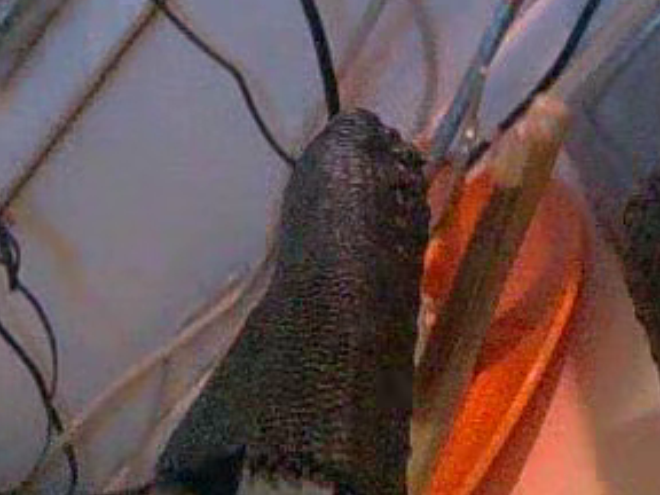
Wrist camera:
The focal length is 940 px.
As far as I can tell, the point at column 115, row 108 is 54.4 cm from the camera.
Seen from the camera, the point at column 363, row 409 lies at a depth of 6.8 cm.
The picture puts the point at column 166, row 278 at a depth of 58.7 cm.
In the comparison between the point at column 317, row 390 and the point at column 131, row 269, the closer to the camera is the point at column 317, row 390.
